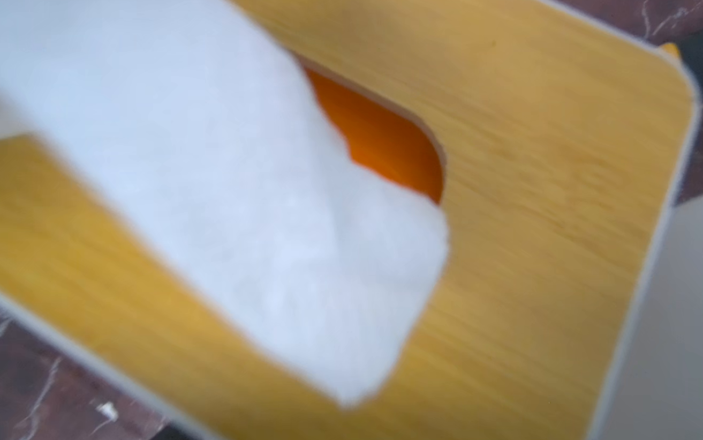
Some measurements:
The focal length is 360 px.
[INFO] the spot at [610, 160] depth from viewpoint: 8 centimeters
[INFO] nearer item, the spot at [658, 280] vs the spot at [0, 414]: The spot at [658, 280]
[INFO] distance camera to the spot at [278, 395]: 8 centimeters
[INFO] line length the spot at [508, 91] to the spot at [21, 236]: 12 centimeters
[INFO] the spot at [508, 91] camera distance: 9 centimeters
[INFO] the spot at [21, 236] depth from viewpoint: 9 centimeters
